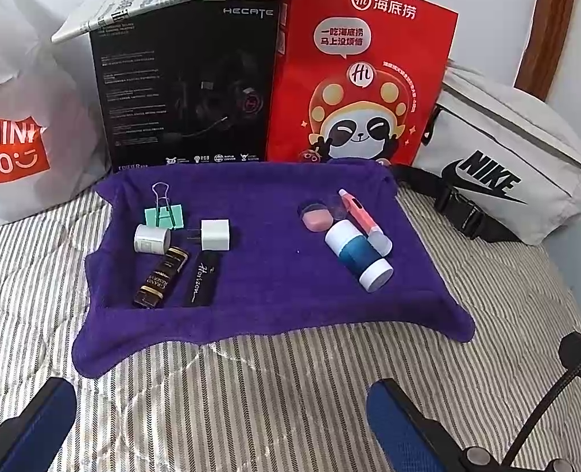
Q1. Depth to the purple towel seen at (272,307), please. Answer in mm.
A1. 289 mm

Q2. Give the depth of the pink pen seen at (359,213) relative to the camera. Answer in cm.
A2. 42.7 cm

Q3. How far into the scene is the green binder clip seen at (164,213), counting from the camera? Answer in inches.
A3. 14.4 in

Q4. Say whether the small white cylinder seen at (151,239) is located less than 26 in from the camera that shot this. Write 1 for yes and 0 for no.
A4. 1

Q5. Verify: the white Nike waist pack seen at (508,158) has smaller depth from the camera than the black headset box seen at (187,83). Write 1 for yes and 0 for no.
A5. 0

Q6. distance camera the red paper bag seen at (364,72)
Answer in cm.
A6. 40.6 cm

